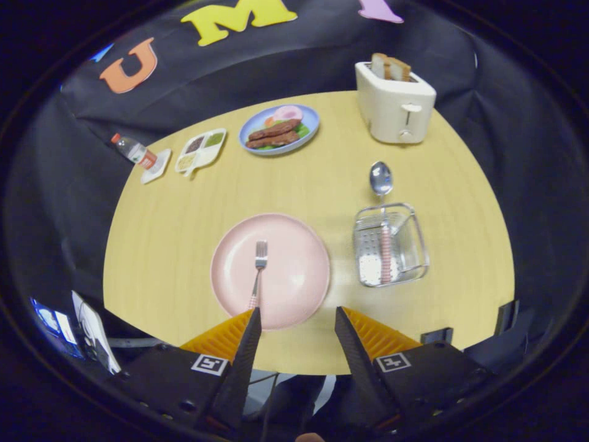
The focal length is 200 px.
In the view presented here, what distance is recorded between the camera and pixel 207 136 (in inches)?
19.78

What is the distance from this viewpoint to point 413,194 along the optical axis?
306 millimetres

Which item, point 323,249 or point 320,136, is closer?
point 323,249

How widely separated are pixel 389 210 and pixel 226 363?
1.057ft

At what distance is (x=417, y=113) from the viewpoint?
252 millimetres

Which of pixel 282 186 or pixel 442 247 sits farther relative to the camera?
pixel 282 186

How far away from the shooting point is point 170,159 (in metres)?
0.537

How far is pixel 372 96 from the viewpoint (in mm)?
273

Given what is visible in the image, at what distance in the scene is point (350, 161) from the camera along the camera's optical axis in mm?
370

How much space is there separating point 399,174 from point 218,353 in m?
0.398

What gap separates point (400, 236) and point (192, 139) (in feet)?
2.093

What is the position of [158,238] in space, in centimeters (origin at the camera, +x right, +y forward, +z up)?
(-32.9, 39.3, -4.6)

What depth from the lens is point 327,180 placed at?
36.0 cm

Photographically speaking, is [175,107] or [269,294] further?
[175,107]

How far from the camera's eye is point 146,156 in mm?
449

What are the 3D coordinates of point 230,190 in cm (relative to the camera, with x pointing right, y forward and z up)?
(-13.7, 40.3, 7.4)

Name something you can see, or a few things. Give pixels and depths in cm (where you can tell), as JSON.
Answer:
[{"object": "sectioned tray", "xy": [201, 150], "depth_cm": 47.4}, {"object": "spoon", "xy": [382, 202]}, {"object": "pink plate", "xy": [297, 245], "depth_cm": 30.8}, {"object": "cream toaster", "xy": [395, 104], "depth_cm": 25.3}, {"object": "fork", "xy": [259, 266], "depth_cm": 30.7}, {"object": "wire cutlery holder", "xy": [390, 245]}]

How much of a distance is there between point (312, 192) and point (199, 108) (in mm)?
671
